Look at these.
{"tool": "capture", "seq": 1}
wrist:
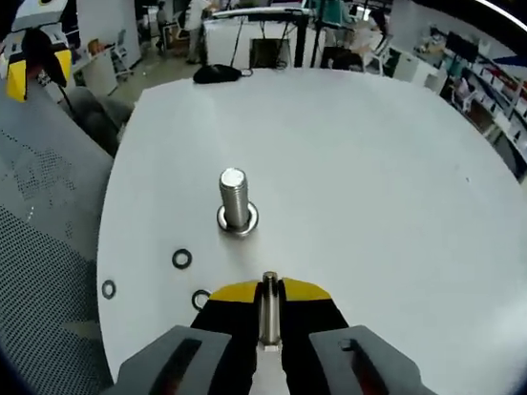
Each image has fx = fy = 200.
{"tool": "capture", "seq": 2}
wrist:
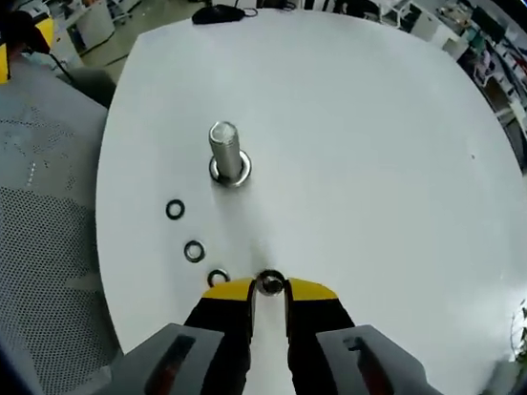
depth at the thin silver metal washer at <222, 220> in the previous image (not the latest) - 17.3 cm
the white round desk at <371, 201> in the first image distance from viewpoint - 21.0 cm
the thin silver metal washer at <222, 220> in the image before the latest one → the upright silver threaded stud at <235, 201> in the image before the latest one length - 4.0 cm
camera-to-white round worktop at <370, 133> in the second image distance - 21.1 cm
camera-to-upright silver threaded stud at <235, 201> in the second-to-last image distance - 14.0 cm
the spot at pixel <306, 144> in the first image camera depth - 26.5 cm
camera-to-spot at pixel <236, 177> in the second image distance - 16.7 cm
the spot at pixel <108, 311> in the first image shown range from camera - 12.2 cm
